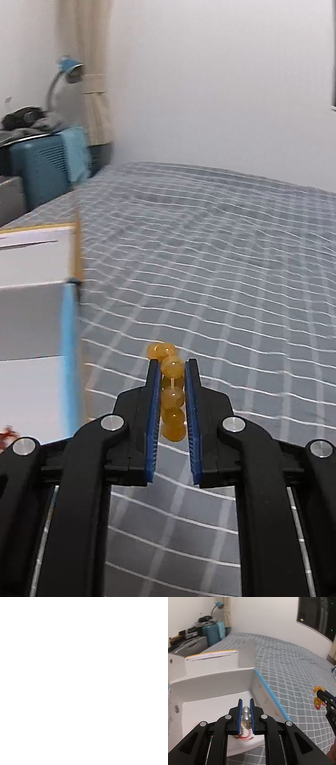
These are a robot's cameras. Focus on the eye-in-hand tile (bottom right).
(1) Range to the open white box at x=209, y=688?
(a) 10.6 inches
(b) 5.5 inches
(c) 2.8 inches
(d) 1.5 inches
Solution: a
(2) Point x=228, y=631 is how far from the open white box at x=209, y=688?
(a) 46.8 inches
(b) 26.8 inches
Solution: a
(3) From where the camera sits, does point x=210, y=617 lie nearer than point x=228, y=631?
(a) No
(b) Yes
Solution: b
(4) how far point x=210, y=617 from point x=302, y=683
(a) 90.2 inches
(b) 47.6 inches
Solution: b
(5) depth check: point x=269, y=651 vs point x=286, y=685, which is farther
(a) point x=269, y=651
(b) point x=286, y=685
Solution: a
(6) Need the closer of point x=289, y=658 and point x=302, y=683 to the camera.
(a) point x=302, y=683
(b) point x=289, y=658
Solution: a
